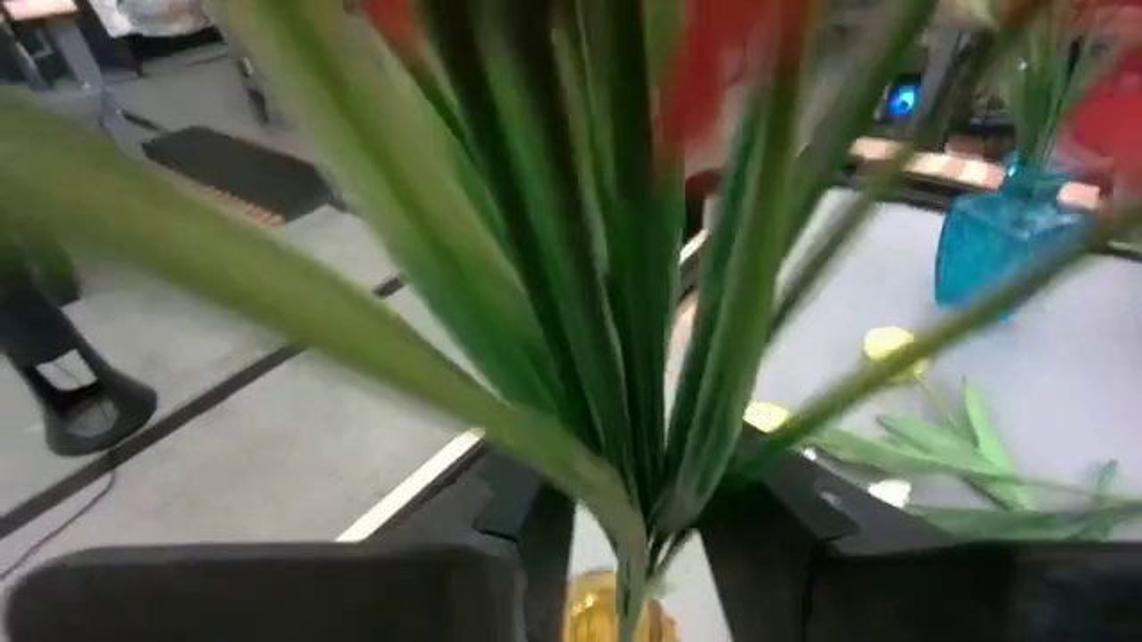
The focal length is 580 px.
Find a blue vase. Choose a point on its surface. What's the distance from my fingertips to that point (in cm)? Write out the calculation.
Where the fingertips would meet: pixel (630, 427), depth ≈ 11.0 cm
Blue vase: pixel (1005, 223), depth ≈ 41.9 cm
Forward = object depth − fingertip depth = 41.9 − 11.0 = 30.9 cm
Right of the fingertips ≈ 30.4 cm
Down from the fingertips ≈ -9.5 cm
Total distance = √(forward² + right² + down²) = √(30.9² + 30.4² + (-9.5)²) = 44.4 cm
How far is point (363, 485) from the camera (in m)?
1.382
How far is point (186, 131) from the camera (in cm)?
331.5
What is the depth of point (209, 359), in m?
1.763
